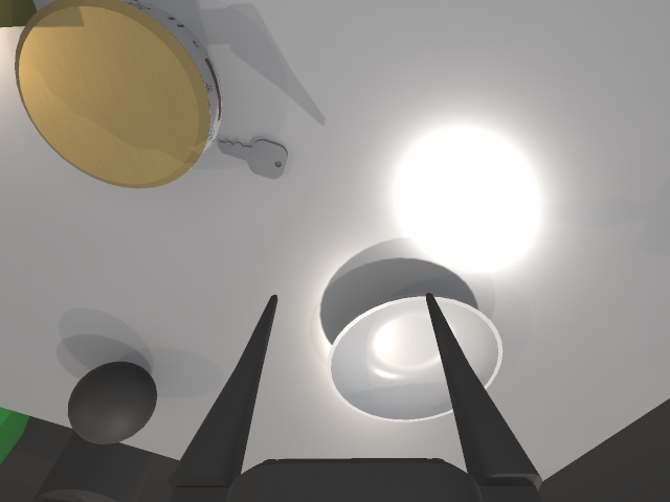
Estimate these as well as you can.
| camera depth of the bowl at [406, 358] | 0.315 metres |
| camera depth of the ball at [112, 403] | 0.274 metres |
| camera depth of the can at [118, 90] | 0.182 metres |
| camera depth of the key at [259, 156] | 0.230 metres |
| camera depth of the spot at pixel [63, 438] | 1.563 metres |
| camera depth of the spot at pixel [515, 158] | 0.236 metres |
